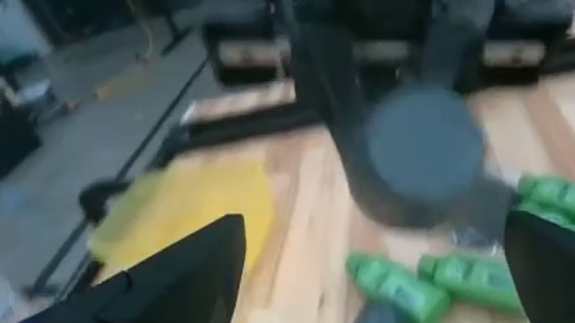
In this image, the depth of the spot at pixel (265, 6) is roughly 0.23 metres.
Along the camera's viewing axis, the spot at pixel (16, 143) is 3.54 metres out.
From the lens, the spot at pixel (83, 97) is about 4.33 metres away.
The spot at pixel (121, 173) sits 2.81 metres from the camera.
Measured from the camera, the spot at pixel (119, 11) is 4.84 metres away.
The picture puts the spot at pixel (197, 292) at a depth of 0.08 metres.
